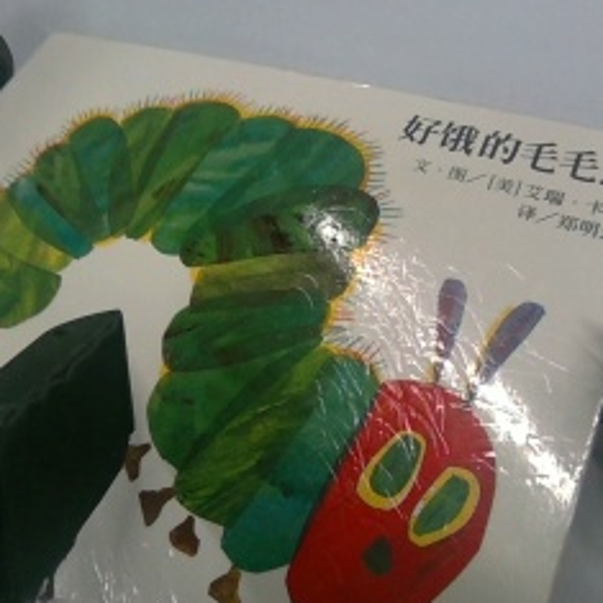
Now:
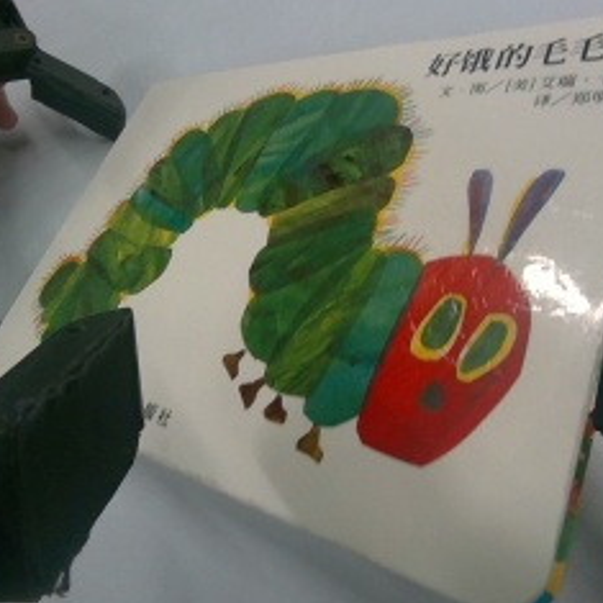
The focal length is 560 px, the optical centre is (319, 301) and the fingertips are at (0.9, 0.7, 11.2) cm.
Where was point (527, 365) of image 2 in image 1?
[483, 552]
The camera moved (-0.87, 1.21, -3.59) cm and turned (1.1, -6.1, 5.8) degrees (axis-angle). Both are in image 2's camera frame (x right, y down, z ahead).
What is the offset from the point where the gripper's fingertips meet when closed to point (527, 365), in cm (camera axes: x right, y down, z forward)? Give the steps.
Match in image 1: (483, 552)
Lens distortion: small
Corrected for the turn = (483, 552) rotated by (-1.1, 6.1, -5.8) degrees = (579, 554)
Shift in y = 554 - 365 = 189 px
Pixels from centre = 554 - 301 = 253 px
Depth = (focal length * move down - pixels from centre * move ahead) / shift = (560 * 1.21 - 253 * (-3.59)) / 189 = (677.6 - (-908.27)) / 189 = 1585.87 / 189 = 8.4 cm
Right of the camera = (x - centre x) * depth / focal length = (527 - 319) * 8.4 / 560 = 3.1 cm
Down from the camera = (y - centre y) * depth / focal length = (365 - 301) * 8.4 / 560 = 1.0 cm
From the fingertips = (right, down, depth) - fingertips = (3.1, 1.0, 8.4) - (0.9, 0.7, 11.2) = (2.2, 0.3, -2.8) cm
Would closing now pinch that exact spot? maybe
